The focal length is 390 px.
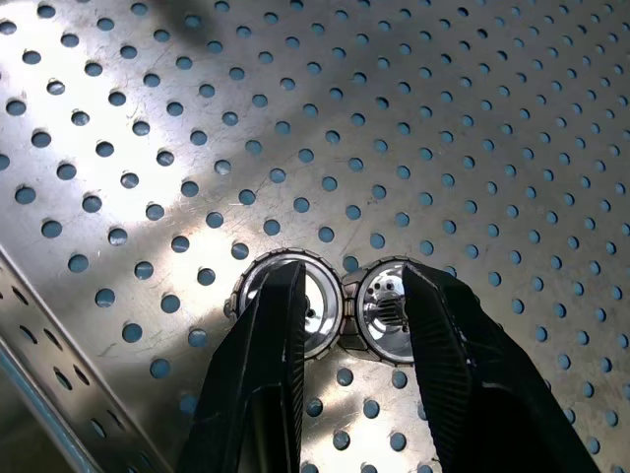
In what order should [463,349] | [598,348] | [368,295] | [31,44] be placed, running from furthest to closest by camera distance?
[598,348] > [31,44] > [368,295] > [463,349]

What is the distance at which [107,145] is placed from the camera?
0.150 m

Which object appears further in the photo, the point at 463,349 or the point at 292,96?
the point at 292,96

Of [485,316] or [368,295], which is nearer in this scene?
[485,316]

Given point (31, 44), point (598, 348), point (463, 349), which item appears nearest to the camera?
point (463, 349)

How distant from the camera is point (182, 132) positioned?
0.155 metres

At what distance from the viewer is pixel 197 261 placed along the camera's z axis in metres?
0.144

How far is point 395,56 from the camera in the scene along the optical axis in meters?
0.184

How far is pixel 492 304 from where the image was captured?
0.167 metres

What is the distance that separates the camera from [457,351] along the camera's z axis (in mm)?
67

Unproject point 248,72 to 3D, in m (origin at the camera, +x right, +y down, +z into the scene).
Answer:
(-0.026, -0.071, 0.167)

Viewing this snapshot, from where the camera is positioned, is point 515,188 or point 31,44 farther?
point 515,188

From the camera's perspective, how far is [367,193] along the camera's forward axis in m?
0.166

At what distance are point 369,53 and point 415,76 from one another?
0.025 m

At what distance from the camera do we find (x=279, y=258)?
0.483ft

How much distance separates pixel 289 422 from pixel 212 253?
0.092 m

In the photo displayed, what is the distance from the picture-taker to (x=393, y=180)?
170 millimetres

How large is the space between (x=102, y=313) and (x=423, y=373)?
10.9cm

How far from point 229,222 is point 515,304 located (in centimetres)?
12.9

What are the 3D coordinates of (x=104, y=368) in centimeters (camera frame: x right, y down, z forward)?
(-6.9, 4.4, 12.9)

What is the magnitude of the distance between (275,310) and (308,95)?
0.123 m

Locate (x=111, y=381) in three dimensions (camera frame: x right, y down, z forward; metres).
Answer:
(-0.067, 0.049, 0.129)

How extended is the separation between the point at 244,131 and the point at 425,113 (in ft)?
0.282
